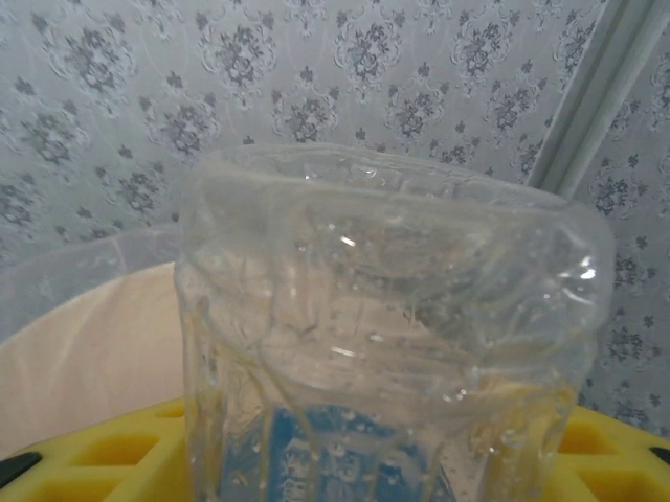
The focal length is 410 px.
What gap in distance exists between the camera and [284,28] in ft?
1.129

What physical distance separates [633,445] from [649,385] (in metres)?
0.494

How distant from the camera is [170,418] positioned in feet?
0.244

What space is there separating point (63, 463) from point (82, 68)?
0.364 meters

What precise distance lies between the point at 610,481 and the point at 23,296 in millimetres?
254

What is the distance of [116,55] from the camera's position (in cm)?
32.8

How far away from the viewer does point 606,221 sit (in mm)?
467

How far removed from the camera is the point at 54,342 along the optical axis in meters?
0.226

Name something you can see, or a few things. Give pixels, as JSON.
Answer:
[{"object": "blue label", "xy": [335, 458]}]

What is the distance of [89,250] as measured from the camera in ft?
0.763

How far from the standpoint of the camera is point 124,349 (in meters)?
0.265

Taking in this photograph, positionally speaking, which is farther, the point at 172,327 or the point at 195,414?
the point at 172,327

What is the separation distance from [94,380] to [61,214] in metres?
0.232

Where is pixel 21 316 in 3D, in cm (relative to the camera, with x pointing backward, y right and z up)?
(-21.1, -16.4, -3.4)

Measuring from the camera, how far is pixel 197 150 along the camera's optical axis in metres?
0.400

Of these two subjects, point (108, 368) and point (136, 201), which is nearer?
point (108, 368)

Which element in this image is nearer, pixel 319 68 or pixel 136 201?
pixel 319 68

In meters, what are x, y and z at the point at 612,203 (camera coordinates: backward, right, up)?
(-0.454, 0.310, 0.054)
